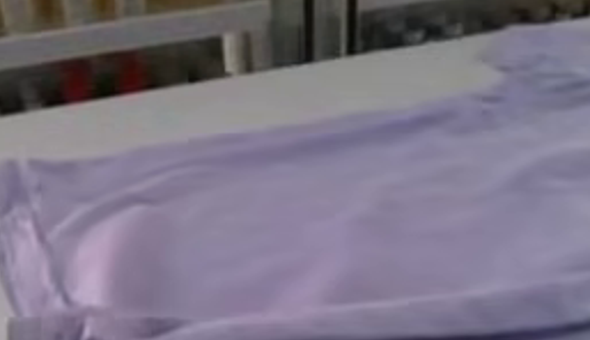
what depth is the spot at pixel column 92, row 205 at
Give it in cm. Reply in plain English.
The spot at pixel column 92, row 205 sits 36.6 cm from the camera.
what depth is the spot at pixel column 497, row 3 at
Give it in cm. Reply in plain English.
The spot at pixel column 497, row 3 sits 146.8 cm from the camera.
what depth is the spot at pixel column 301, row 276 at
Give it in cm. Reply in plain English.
The spot at pixel column 301, row 276 sits 31.6 cm from the camera.
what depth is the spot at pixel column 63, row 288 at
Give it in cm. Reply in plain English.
The spot at pixel column 63, row 288 sits 30.8 cm from the camera.
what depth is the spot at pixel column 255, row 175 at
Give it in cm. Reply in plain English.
The spot at pixel column 255, row 175 sits 40.1 cm from the camera.
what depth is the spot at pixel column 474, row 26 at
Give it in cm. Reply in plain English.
The spot at pixel column 474, row 26 sits 138.5 cm from the camera.
